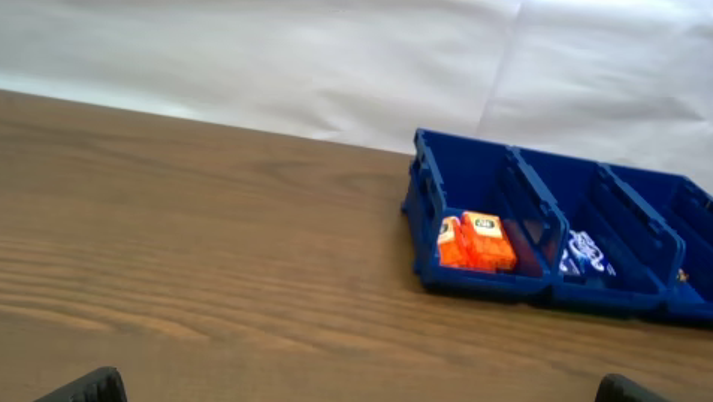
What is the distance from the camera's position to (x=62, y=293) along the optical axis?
322 mm

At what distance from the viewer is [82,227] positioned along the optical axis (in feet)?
1.26

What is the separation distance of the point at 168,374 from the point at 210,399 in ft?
0.10

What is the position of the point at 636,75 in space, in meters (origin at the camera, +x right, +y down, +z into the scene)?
(0.325, -0.145, 0.572)

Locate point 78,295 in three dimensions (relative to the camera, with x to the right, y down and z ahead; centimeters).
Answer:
(-19.0, 6.4, 32.4)

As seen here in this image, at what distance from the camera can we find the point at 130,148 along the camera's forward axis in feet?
1.70

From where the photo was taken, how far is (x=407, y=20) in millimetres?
535

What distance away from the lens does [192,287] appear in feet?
1.15

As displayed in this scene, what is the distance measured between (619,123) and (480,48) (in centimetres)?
20.5

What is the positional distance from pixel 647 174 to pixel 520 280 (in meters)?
0.24

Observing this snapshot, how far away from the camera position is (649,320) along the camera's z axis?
1.389ft

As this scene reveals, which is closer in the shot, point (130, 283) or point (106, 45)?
point (130, 283)

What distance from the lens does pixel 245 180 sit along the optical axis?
50.6 cm

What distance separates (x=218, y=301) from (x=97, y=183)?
0.640ft

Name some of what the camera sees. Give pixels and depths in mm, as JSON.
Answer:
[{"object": "white sheet", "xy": [329, 29], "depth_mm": 544}]

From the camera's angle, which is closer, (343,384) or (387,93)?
(343,384)

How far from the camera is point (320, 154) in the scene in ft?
1.94

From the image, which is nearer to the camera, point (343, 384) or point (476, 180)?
point (343, 384)
